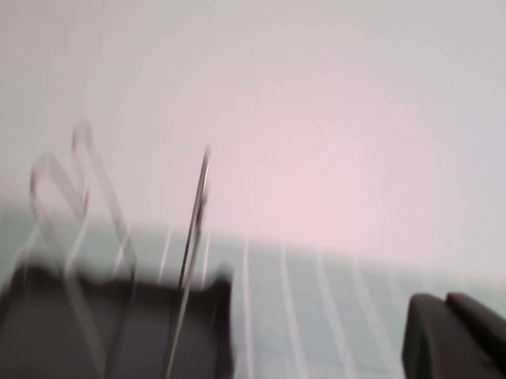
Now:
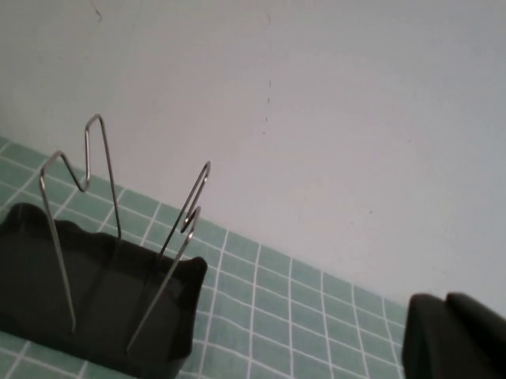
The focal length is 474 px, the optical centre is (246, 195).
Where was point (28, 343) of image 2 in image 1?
out of view
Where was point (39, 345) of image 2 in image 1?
out of view
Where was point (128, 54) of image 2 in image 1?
[101, 83]
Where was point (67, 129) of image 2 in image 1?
[60, 177]
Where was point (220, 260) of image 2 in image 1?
[246, 268]
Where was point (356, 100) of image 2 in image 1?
[338, 67]
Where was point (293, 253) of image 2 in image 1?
[320, 247]
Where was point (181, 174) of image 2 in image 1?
[184, 193]
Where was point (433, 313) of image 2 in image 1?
on the gripper
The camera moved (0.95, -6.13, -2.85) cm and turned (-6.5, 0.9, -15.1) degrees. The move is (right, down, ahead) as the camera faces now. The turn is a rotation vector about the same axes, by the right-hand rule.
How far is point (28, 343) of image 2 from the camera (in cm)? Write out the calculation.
Same point in image 1: out of view, so can't triangulate
Depth ≈ 38.1 cm
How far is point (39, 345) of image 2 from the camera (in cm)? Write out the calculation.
Same point in image 1: out of view, so can't triangulate
Depth ≈ 38.4 cm
